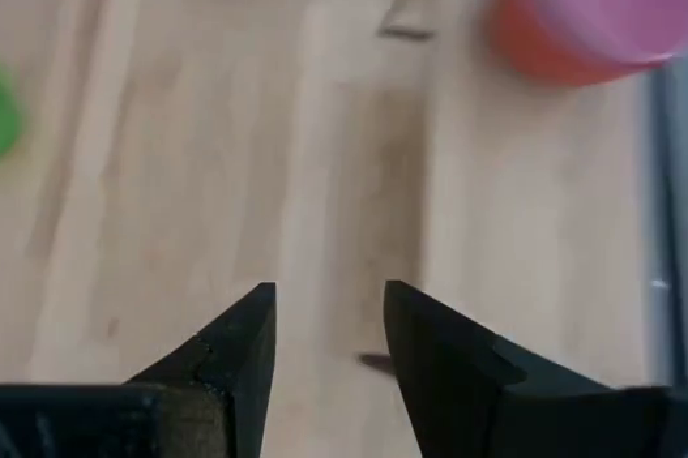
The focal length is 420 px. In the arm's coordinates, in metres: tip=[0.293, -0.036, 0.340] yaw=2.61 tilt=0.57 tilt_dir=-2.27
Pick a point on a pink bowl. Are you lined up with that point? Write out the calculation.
Pink bowl: at (586, 34)
Going straight down, the gripper lands at: (263, 309)
Gap right in the picture ≈ 0.204 m
Gap up in the picture ≈ 0.179 m
Picture right, in the arm's axes = (cos(yaw), sin(yaw)) = (cos(2.61), sin(2.61)) = (-0.862, 0.507)
Picture up, in the arm's axes = (-sin(yaw), cos(yaw)) = (-0.507, -0.862)
Move = gap right × picture right + gap up × picture up = 0.204 × (-0.862, 0.507) + 0.179 × (-0.507, -0.862) = (-0.267, -0.051) m
New position = tip + move = (0.293, -0.036) + (-0.267, -0.051) = (0.026, -0.087) m
Distance to move = √((-0.267)² + (-0.051)²) = 0.272 m
Lined up (within 0.02 m)? 0.272 ≥ 0.02, so no
